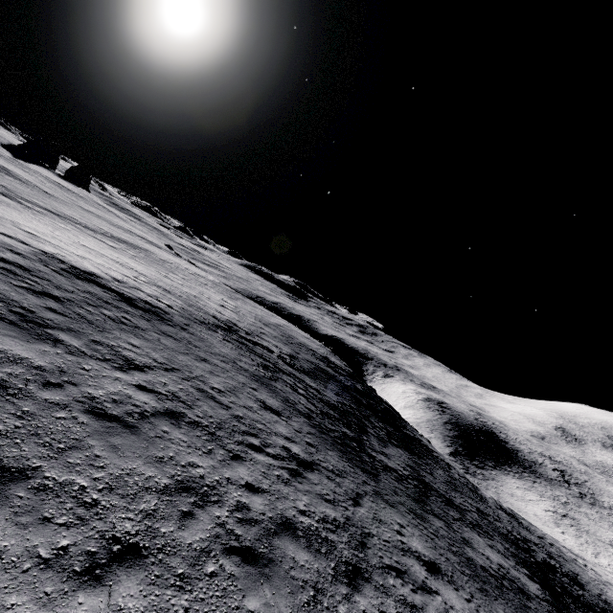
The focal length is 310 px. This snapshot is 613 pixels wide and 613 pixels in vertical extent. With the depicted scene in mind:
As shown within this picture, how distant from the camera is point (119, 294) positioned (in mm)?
14609

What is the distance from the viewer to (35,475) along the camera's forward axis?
4836mm

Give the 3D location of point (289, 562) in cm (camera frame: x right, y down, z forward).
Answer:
(-36, 549, 656)

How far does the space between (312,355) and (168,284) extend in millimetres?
14622

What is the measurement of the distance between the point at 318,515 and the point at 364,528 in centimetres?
222

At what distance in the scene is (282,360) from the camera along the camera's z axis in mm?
22047

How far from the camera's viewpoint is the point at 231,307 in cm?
2816

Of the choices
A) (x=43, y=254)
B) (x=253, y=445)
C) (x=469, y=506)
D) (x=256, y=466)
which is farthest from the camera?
(x=469, y=506)

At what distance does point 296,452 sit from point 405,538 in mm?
5072

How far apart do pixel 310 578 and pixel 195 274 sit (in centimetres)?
3585

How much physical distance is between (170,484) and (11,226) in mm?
16929

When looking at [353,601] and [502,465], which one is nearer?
[353,601]

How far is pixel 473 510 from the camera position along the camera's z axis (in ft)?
71.7

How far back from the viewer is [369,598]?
23.8ft

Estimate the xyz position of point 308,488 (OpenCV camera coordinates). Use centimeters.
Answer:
(8, 579, 973)

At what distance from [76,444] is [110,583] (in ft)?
8.55

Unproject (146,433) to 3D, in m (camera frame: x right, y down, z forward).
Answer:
(-3.78, 2.99, 7.23)

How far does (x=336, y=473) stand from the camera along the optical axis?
478 inches

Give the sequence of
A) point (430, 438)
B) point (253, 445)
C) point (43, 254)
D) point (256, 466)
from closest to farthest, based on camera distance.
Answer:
1. point (256, 466)
2. point (253, 445)
3. point (43, 254)
4. point (430, 438)

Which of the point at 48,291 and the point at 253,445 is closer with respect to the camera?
the point at 253,445

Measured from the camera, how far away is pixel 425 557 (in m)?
11.0

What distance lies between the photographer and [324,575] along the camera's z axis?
22.7 feet
